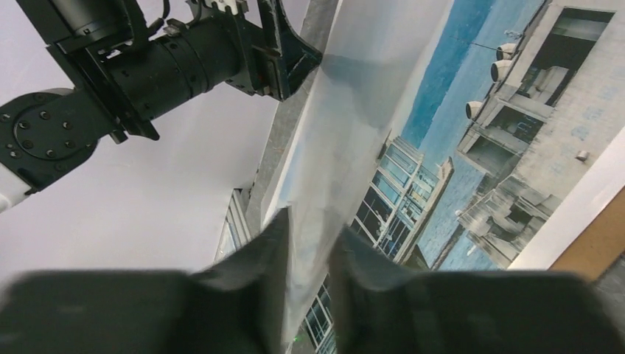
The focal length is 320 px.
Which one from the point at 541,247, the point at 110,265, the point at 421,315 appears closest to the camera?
the point at 421,315

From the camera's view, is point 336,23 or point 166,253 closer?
point 336,23

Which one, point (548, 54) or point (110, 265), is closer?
point (548, 54)

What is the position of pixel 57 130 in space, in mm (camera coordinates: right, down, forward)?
(-183, -34, 228)

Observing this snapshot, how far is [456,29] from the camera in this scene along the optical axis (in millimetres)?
211

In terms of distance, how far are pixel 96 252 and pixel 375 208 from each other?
1.930 ft

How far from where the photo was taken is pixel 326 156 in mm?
340

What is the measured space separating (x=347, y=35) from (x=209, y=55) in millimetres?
139

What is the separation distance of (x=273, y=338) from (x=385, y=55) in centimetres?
25.6

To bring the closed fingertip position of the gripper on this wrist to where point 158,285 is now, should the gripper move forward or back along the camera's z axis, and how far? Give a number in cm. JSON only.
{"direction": "back", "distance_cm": 11.6}

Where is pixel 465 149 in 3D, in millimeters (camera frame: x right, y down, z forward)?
(98, -18, 200)

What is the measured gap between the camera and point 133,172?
1.792 ft

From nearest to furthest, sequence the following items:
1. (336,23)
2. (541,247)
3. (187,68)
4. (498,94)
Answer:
(541,247), (498,94), (187,68), (336,23)

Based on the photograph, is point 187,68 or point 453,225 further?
point 187,68

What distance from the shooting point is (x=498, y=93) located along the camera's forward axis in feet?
0.604

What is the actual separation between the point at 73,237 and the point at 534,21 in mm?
706

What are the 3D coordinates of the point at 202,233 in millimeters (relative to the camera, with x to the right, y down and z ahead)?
(-234, 119, 686)

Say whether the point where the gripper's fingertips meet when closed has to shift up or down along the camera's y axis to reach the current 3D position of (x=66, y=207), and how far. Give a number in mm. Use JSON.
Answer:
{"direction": "down", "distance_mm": 33}

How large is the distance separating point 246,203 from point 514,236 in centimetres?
46.8

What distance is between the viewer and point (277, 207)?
0.444m

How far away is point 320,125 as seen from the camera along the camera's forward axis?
35.6cm

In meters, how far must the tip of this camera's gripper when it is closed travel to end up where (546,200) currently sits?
0.121

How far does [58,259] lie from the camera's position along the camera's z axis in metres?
0.584

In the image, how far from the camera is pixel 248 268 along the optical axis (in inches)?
3.04

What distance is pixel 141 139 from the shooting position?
517 mm

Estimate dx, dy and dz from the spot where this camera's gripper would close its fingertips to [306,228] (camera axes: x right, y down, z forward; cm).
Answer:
(-0.4, 4.2, 22.0)

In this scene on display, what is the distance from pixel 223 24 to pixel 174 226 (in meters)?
0.481
